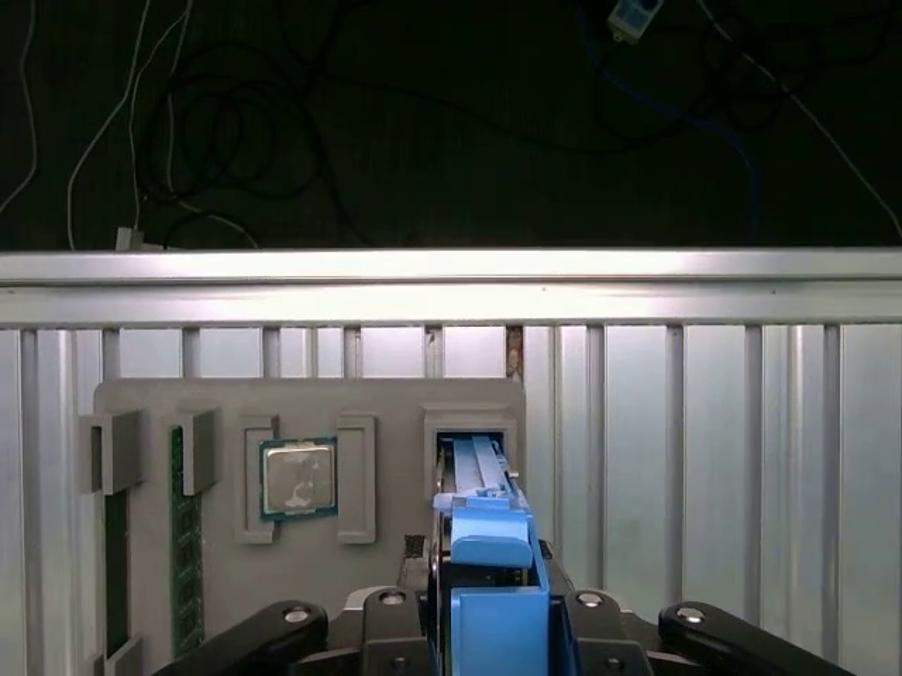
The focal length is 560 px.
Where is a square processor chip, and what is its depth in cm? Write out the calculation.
Pixel: (298, 478)
Edges: (297, 439), (300, 515)
Size in pixels = sqrt((300 - 297)**2 + (515 - 439)**2) = 76 px
Actual size ~ 3.5 cm
Distance from the camera = focal length * actual size / size in pixels = 560 * 3.5 / 76 = 25.8 cm
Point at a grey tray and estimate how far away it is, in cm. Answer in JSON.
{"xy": [382, 402], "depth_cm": 26.7}
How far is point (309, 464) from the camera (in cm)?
25.5
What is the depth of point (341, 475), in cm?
25.7
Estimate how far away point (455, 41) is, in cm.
109.0
